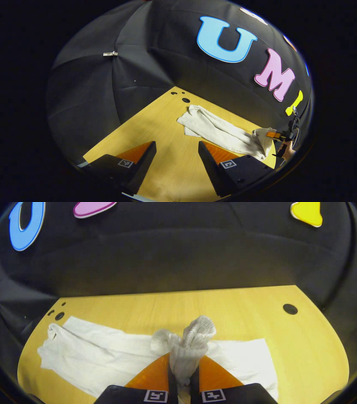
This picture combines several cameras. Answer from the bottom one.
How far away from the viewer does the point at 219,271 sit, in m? Close to 0.384 m.
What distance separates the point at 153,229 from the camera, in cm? I'd estimate 27.6 cm.
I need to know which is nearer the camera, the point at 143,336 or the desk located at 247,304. The point at 143,336, it seems.
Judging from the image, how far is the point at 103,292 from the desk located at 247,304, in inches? Just about 19.3 in.
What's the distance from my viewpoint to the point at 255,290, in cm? The camera is 39.4 cm from the point at 255,290.
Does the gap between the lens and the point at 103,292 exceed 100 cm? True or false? False
